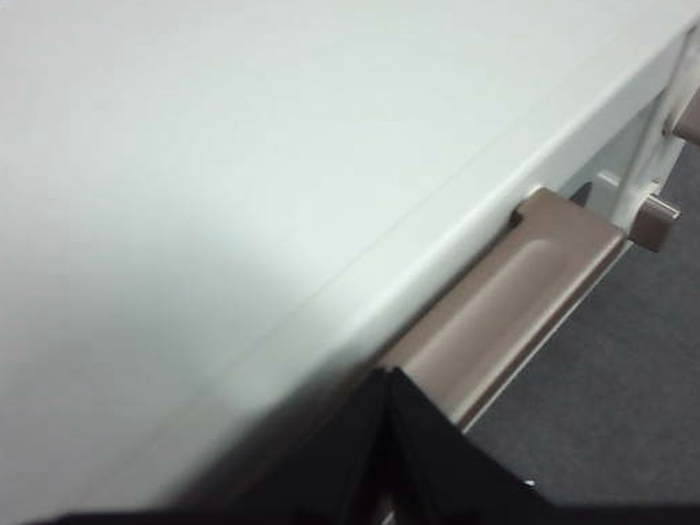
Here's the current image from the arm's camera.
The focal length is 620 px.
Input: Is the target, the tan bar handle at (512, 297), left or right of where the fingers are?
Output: Right
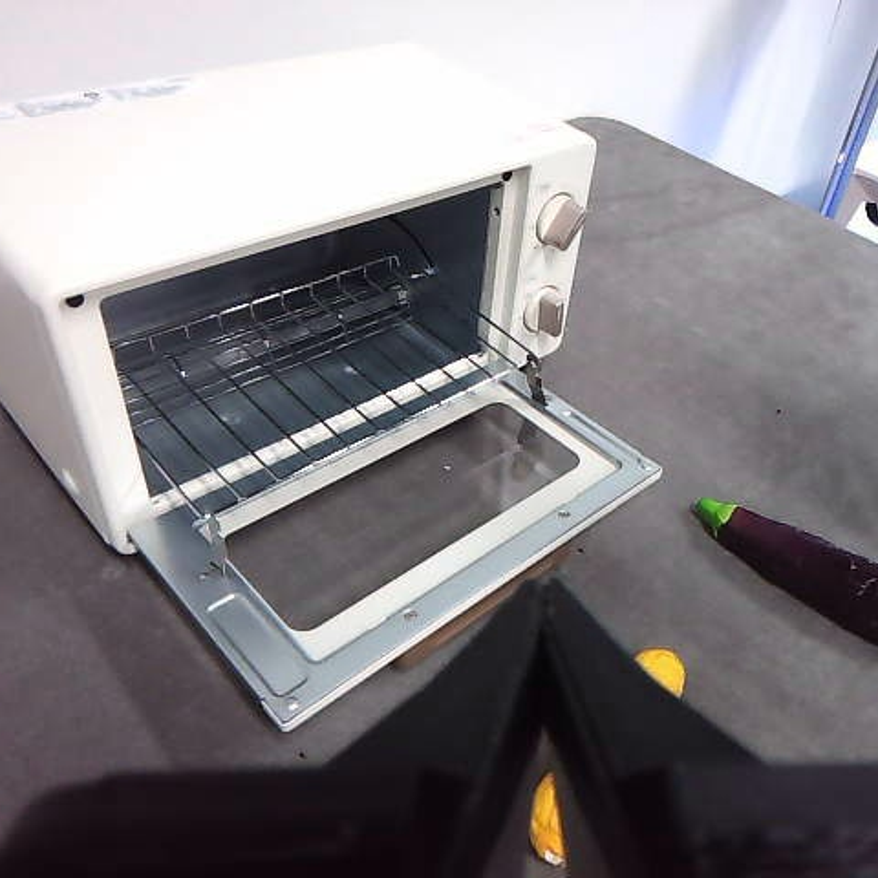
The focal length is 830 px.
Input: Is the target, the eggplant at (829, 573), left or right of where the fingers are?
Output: Right
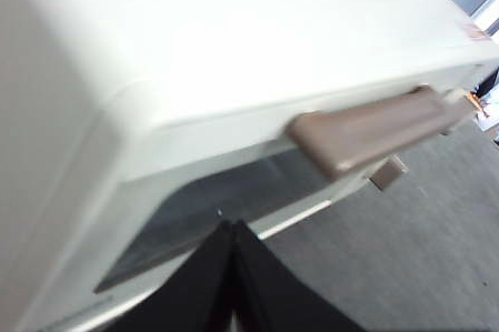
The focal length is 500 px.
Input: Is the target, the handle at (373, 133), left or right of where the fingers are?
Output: Right
